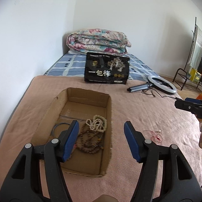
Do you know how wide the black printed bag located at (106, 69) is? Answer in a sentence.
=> To fit around the black printed bag located at (106, 69), the fingers should spread 15.0 centimeters.
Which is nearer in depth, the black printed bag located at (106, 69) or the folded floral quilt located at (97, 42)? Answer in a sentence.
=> For the black printed bag located at (106, 69) versus the folded floral quilt located at (97, 42), closer to the camera is the black printed bag.
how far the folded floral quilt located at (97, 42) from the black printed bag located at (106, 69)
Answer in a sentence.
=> Measured in 3D, the distance from the folded floral quilt located at (97, 42) to the black printed bag located at (106, 69) is 67.3 centimeters.
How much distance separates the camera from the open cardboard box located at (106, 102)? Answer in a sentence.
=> The camera sees the open cardboard box located at (106, 102) at a depth of 34.4 centimeters.
